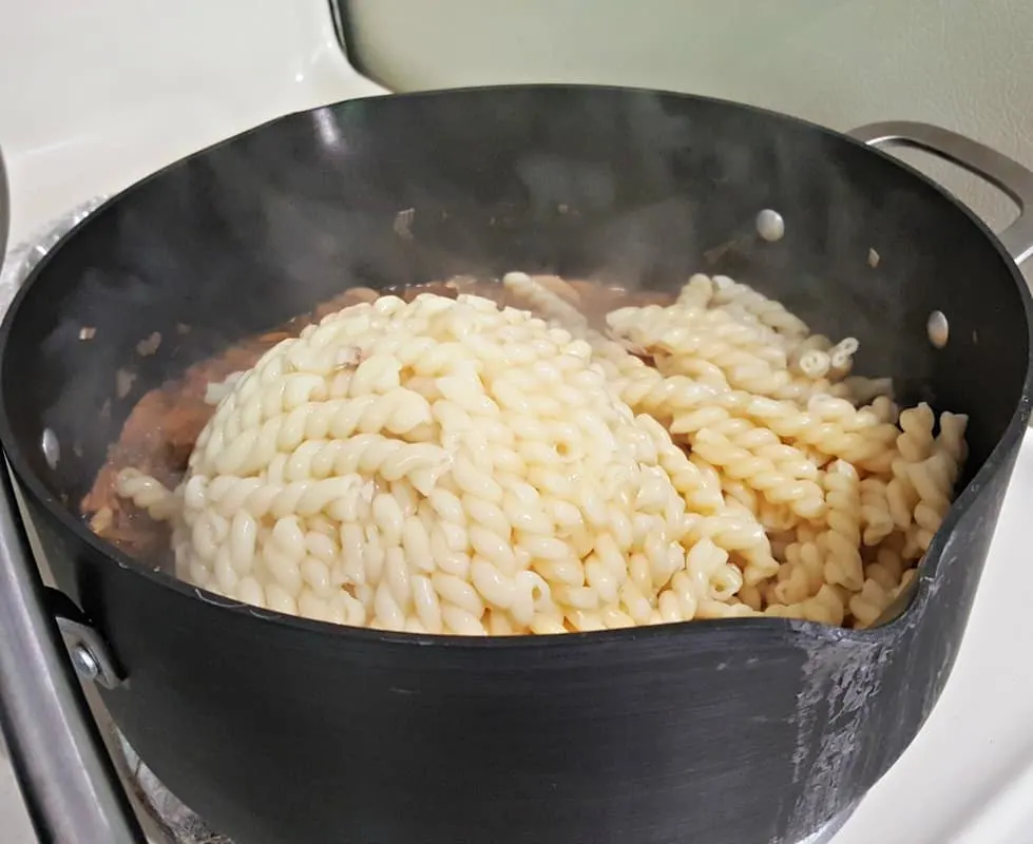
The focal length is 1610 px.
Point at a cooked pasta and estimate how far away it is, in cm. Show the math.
Position in the image: (555, 468)
Edge pixels: (118, 475), (960, 462)
Size in the image = √((960 − 118)² + (475 − 462)²) = 842 px
True size ≈ 22.5 cm
Distance from the camera = focal length × true size / size in the image = 1610 × 22.5 / 842 = 43.0 cm
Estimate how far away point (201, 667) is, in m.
0.34
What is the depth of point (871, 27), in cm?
49.8
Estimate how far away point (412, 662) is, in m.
0.32
